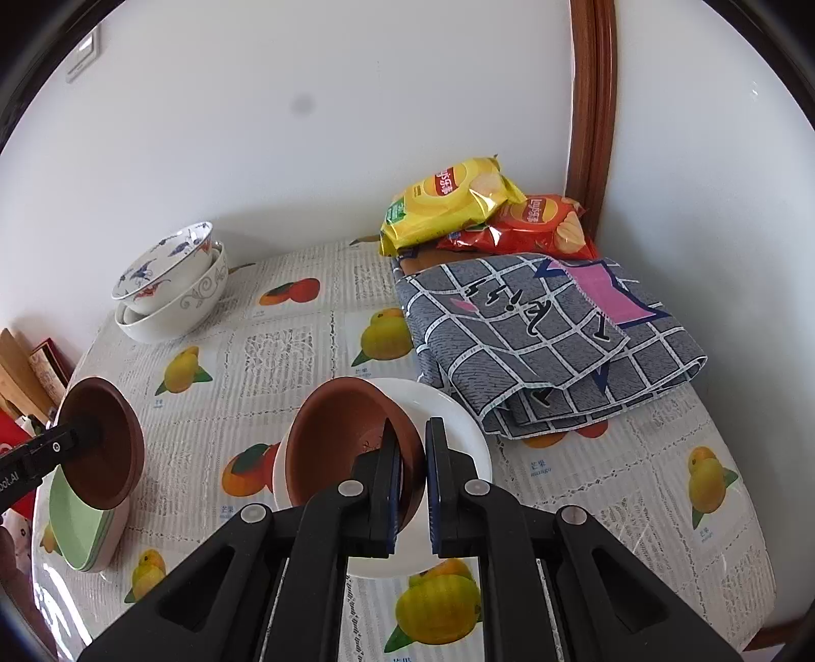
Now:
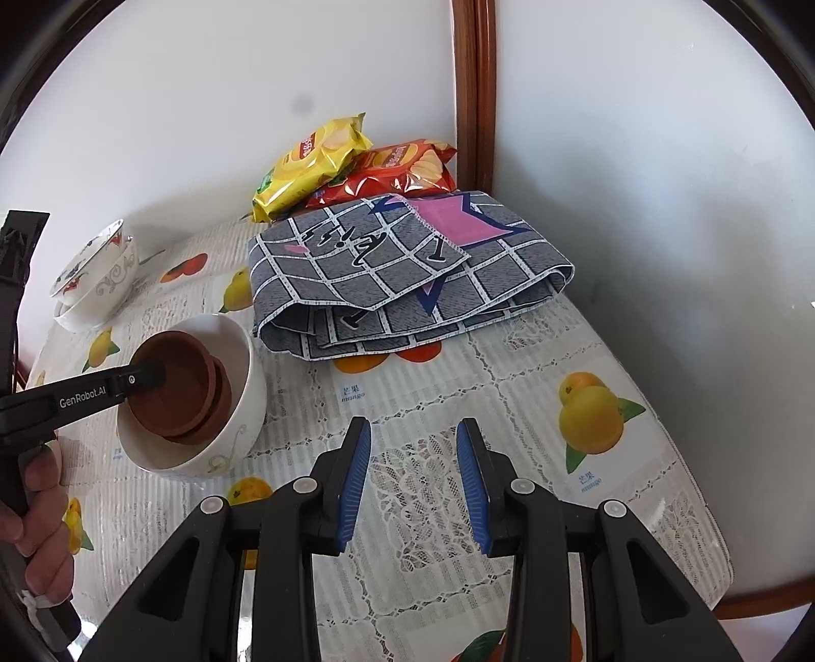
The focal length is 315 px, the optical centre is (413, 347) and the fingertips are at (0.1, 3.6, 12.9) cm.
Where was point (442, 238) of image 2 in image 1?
[604, 316]
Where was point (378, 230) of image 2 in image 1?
[543, 297]
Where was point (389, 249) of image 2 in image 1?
[557, 320]
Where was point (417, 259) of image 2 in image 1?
[585, 335]
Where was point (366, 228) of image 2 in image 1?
[533, 294]
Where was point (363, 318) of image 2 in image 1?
[551, 395]
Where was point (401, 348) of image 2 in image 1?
[580, 425]
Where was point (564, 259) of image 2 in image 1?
[700, 350]
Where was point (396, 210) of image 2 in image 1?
[558, 277]
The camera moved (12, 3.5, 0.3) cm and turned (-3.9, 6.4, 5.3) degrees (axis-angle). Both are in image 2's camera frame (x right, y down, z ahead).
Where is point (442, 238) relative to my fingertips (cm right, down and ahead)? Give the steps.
Same point in image 1: (604, 316)
Lens distortion: too large to triangulate
Depth ~ 26.9 cm
Right of the camera ~ 2.6 cm
Down from the camera ~ -9.8 cm
From the fingertips = (right, down, depth) - fingertips = (2.6, -9.8, 26.9) - (0.1, 3.6, 12.9) = (2.5, -13.4, 14.0) cm
Would closing now pinch that exact spot? no
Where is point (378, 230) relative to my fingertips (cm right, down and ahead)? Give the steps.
Same point in image 1: (543, 297)
Lens distortion: too large to triangulate
Depth ~ 28.4 cm
Right of the camera ~ -3.3 cm
Down from the camera ~ -11.2 cm
From the fingertips = (right, down, depth) - fingertips = (-3.3, -11.2, 28.4) - (0.1, 3.6, 12.9) = (-3.4, -14.8, 15.5) cm
Would closing now pinch that exact spot? no
